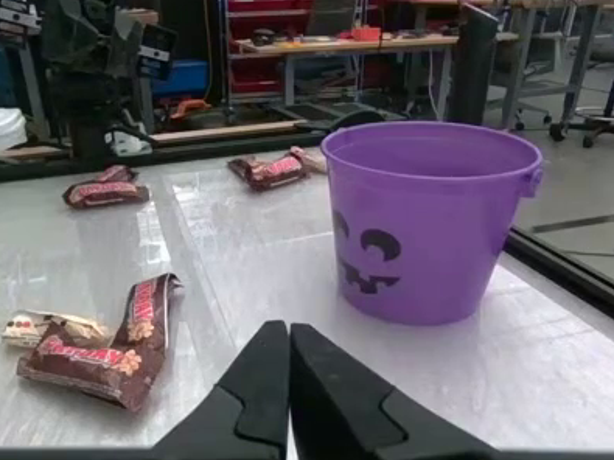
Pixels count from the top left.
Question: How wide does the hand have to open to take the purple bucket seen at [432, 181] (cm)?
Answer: ~11.2 cm

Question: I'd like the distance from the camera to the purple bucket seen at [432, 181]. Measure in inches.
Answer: ~11.6 in

